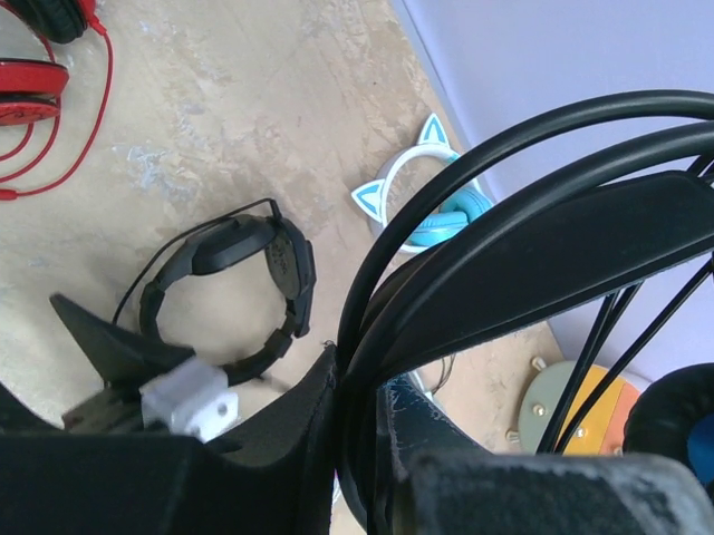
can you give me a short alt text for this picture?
assorted headphones seen from a gripper camera
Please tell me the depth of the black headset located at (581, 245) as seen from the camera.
10.7 cm
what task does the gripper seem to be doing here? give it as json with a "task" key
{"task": "handling headphones"}
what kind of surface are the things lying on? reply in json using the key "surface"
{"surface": "beige, mottled flat surface"}
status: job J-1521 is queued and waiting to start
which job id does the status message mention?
the status message mentions job J-1521.
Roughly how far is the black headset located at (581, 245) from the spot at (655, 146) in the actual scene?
2.6 cm
